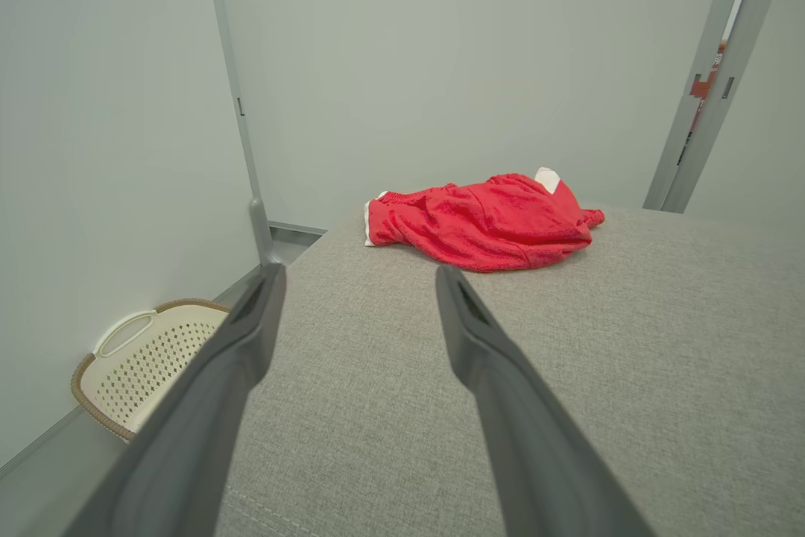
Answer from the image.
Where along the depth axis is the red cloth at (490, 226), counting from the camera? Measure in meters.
0.362 meters

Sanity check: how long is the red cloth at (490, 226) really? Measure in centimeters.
25.7 centimeters

